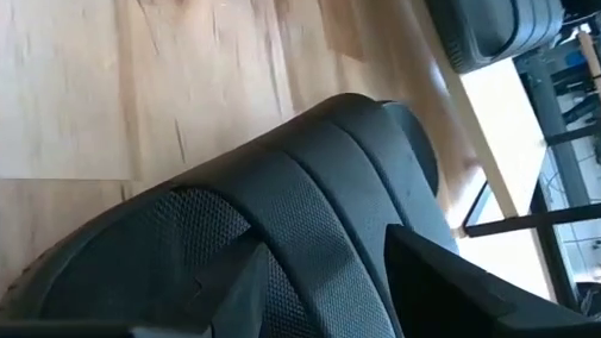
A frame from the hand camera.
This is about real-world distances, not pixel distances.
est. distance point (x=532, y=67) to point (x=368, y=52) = 118.9 inches
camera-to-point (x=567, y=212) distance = 11.9 inches
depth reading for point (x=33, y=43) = 5.0 inches
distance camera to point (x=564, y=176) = 104.7 inches
